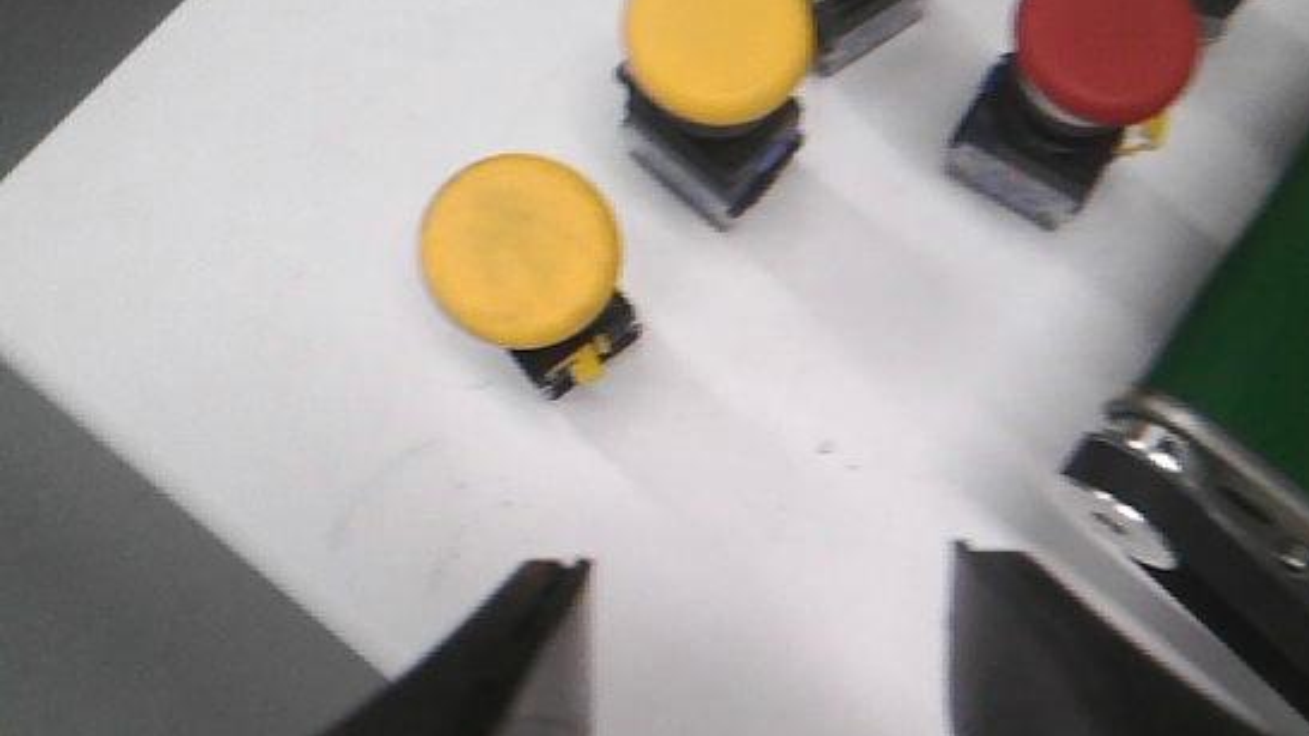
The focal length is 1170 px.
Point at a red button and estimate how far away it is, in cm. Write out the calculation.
Position in the image: (1106, 17)
Edges: (1017, 37), (1197, 37)
Span in pixels = 1197 - 1017 = 180 px
Actual span ≈ 3.7 cm
Distance from the camera = focal length · actual span / span in pixels = 1170 · 3.7 / 180 = 24.1 cm
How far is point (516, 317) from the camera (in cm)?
22.1
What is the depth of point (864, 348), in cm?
30.0
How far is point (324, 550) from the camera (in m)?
0.282
